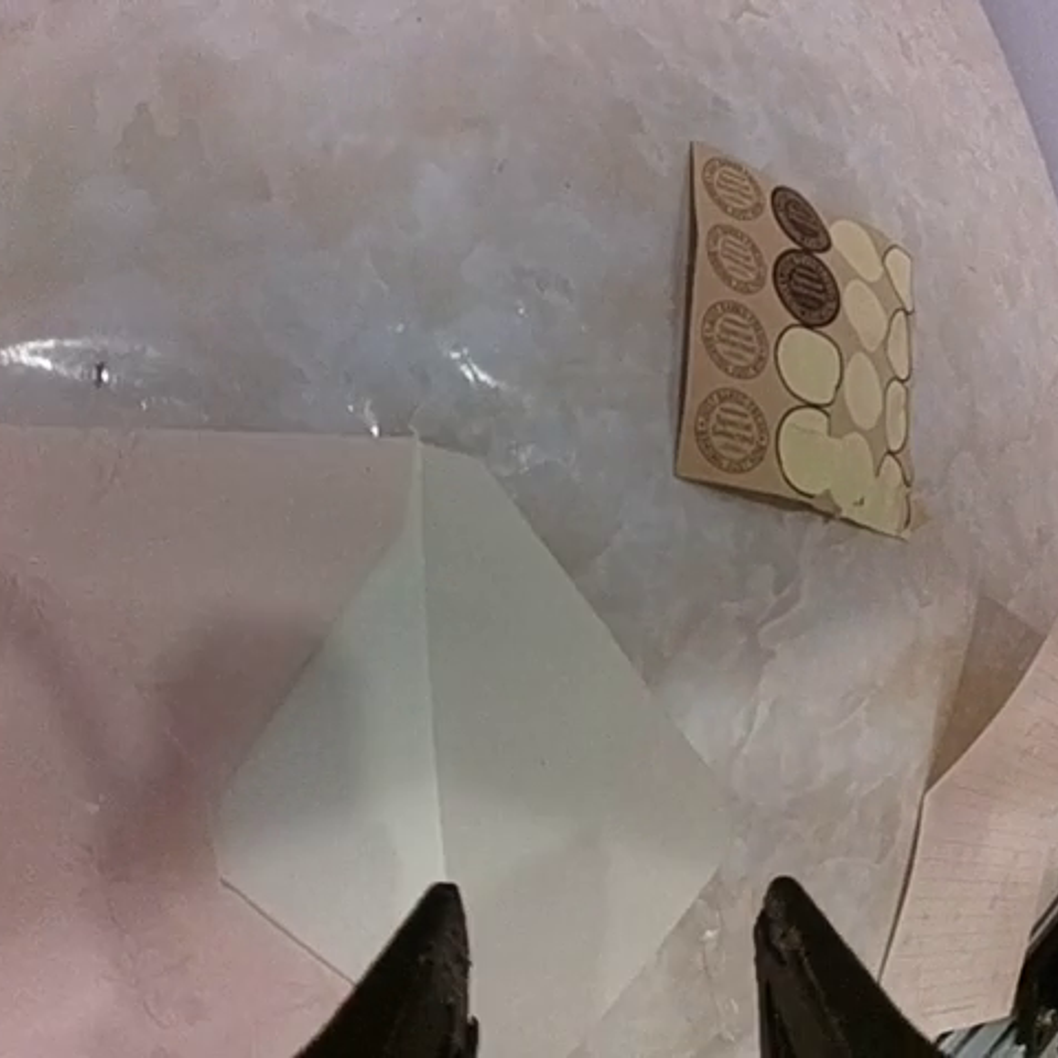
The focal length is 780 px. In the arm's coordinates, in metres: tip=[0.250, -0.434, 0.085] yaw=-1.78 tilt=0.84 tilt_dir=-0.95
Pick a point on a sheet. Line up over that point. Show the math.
Sheet: at (1015, 814)
Spot straight below the gripper: (398, 809)
Error right in the picture: about 0.286 m
Error up in the picture: about -0.058 m
Picture right, in the arm's axes = (cos(yaw), sin(yaw)) = (cos(-1.78), sin(-1.78)) = (-0.208, -0.978)
Picture up, in the arm's axes = (-sin(yaw), cos(yaw)) = (0.978, -0.208)
Move = error right * picture right + error up * picture up = 0.286 * (-0.208, -0.978) + (-0.058) * (0.978, -0.208) = (-0.116, -0.268) m
Goal = tip + move = (0.250, -0.434) + (-0.116, -0.268) = (0.134, -0.702) m
Distance to move = sqrt((-0.116)^2 + (-0.268)^2) = 0.292 m
Already lined up (within 0.02 m)? 0.292 >= 0.02, so no
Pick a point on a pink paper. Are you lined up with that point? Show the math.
Pink paper: at (120, 596)
Spot straight below the gripper: (398, 809)
Error right in the picture: about -0.058 m
Error up in the picture: about 0.045 m
Picture right, in the arm's axes = (cos(yaw), sin(yaw)) = (cos(-1.78), sin(-1.78)) = (-0.208, -0.978)
Picture up, in the arm's axes = (-sin(yaw), cos(yaw)) = (0.978, -0.208)
Move = error right * picture right + error up * picture up = -0.058 * (-0.208, -0.978) + 0.045 * (0.978, -0.208) = (0.056, 0.047) m
Goal = tip + move = (0.250, -0.434) + (0.056, 0.047) = (0.306, -0.387) m
Distance to move = sqrt(0.056^2 + 0.047^2) = 0.073 m
Lined up (within 0.02 m)? 0.073 >= 0.02, so no
